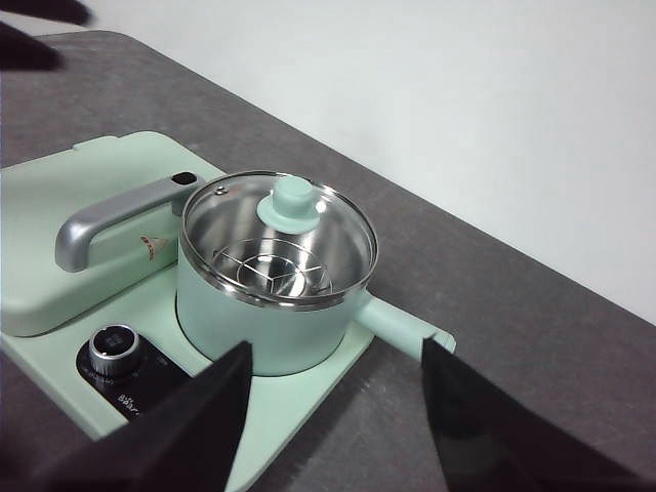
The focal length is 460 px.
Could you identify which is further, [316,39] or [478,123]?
[316,39]

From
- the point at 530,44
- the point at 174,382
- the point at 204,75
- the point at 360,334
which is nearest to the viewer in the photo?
the point at 174,382

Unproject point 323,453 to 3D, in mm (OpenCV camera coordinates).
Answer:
(-11, 176, 390)

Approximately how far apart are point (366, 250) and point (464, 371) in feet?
0.94

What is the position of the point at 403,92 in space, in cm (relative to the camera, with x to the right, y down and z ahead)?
(10.3, -23.4, 71.3)

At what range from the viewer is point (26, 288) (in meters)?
0.33

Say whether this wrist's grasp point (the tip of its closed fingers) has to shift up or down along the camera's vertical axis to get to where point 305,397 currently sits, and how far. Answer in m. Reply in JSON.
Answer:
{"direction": "down", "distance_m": 0.090}

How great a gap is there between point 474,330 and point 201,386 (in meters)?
0.50

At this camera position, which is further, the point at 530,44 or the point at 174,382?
the point at 530,44

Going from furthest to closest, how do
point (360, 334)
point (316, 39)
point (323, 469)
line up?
point (316, 39) → point (360, 334) → point (323, 469)

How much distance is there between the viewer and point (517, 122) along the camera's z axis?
649mm

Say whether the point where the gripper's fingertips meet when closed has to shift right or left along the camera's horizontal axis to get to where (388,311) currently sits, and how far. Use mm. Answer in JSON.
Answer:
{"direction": "right", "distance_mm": 41}

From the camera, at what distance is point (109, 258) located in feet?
1.22

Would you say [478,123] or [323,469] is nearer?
[323,469]

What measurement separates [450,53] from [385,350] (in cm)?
43.0

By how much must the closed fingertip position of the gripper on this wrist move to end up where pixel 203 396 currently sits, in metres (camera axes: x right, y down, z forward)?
(-0.027, 0.000, -0.033)

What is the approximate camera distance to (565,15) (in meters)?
0.57

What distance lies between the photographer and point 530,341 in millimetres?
563

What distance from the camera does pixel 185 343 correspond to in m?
0.37

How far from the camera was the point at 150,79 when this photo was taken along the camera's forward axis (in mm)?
830

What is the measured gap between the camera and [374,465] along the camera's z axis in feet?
1.29

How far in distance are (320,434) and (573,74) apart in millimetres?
530

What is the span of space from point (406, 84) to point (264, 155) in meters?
0.24

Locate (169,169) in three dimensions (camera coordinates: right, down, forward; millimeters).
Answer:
(-176, -79, 488)

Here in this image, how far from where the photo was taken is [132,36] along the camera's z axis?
0.94 meters

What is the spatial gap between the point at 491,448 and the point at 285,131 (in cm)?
78.4

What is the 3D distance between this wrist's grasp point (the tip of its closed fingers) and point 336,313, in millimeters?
222
